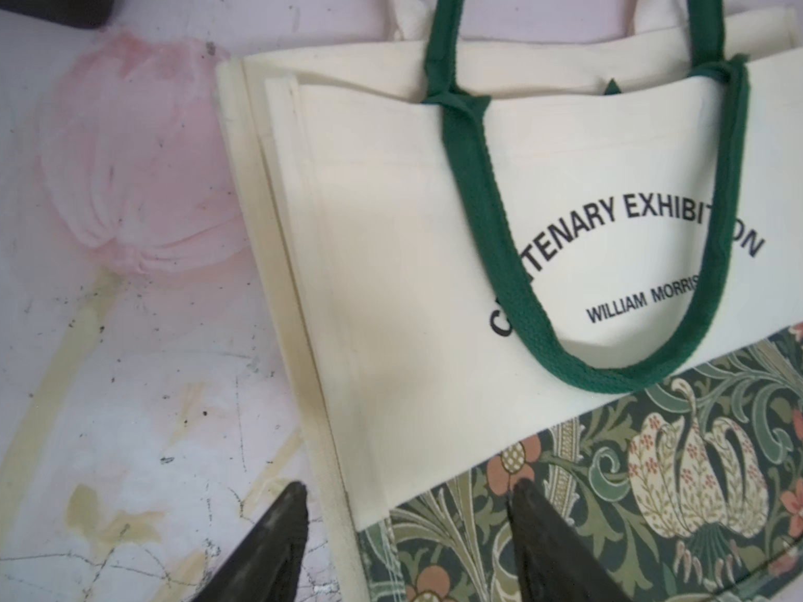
What do the fingertips have to move, sideways, up/down and forward/back, to reach the green handle in centimetres? 2.3cm to the right; 8.9cm up; 10.7cm forward
Tell me how much farther the gripper must advance to line up with the floral cloth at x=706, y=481. Measure in centimetres. roughly 6.7cm
need to line the fingers up with the floral cloth, which way, left or right? right
